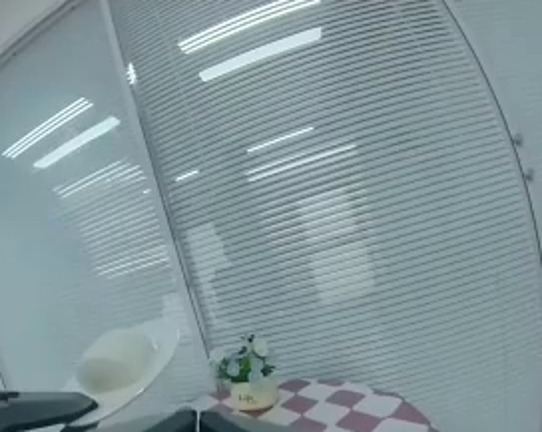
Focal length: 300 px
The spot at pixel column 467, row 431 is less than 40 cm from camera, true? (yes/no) no
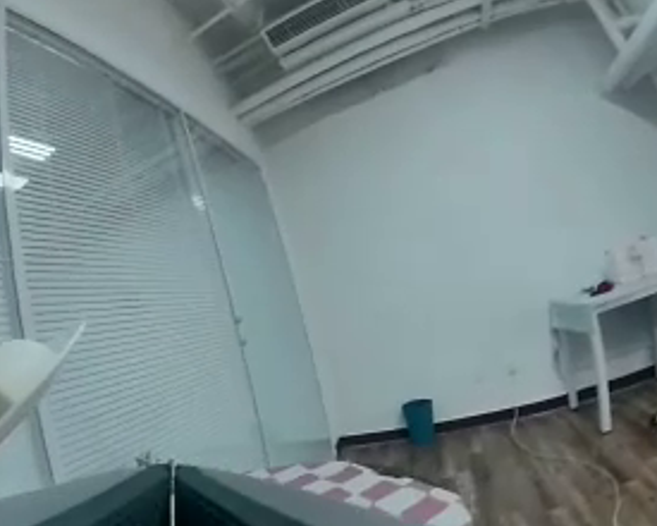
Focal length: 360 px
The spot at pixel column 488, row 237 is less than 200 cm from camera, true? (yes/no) no
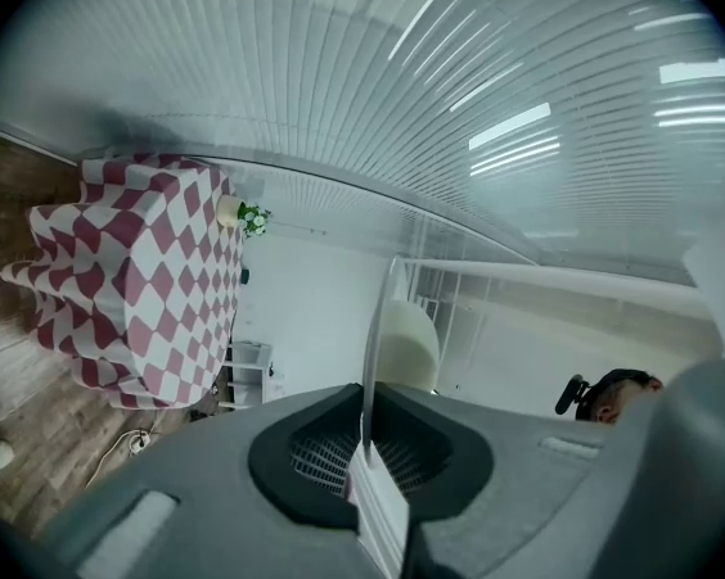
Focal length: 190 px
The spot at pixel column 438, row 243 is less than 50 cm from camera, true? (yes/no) no
